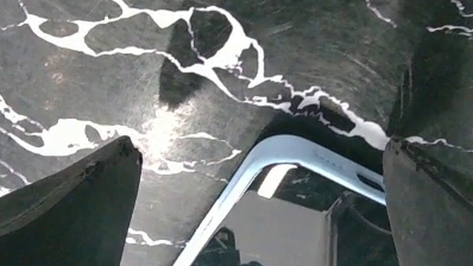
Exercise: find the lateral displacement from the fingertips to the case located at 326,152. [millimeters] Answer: 21 millimeters right, approximately.
